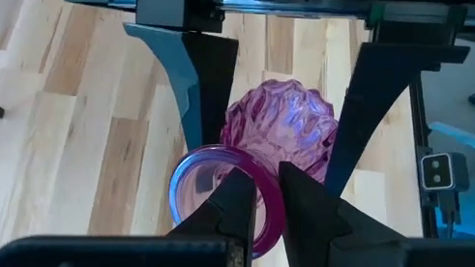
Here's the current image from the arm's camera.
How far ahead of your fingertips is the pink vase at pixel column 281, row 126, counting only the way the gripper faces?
Approx. 36 mm.
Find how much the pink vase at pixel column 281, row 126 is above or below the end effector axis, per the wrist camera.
Target offset 5 mm up.
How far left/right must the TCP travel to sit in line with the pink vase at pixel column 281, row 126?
Looks like 8 mm to the right.
